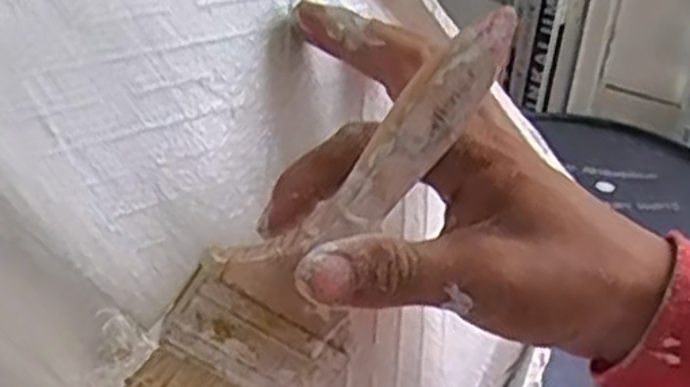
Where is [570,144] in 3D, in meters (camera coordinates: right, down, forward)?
(0.246, -0.054, 1.040)

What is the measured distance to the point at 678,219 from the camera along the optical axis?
0.93 metres

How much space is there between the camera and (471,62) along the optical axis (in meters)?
0.30

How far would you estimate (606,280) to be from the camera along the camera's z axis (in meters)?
0.30

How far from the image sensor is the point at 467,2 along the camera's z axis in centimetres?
177.6

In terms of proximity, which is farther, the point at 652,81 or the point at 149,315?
the point at 652,81

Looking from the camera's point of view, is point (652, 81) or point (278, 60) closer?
point (278, 60)

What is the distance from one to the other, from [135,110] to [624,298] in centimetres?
17.5

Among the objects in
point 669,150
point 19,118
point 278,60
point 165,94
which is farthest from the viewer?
point 669,150

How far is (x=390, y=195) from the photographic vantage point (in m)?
0.31

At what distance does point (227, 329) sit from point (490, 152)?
0.10 m

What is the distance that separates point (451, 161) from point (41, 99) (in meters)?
0.14

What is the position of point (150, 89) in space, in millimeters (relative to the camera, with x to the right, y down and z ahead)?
(-68, -37, 328)

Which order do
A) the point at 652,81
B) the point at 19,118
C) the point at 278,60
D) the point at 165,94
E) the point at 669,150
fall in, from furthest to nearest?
1. the point at 652,81
2. the point at 669,150
3. the point at 278,60
4. the point at 165,94
5. the point at 19,118

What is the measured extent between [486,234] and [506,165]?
26 millimetres

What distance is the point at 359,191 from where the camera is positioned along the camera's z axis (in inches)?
11.91

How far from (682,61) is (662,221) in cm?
92.5

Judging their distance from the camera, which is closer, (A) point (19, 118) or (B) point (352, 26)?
(A) point (19, 118)

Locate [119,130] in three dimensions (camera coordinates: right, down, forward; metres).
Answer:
(-0.077, -0.022, 0.318)

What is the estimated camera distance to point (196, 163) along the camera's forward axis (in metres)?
0.34

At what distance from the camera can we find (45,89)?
301 mm

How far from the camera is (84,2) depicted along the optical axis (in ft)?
1.03

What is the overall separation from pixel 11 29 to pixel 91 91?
3.2cm
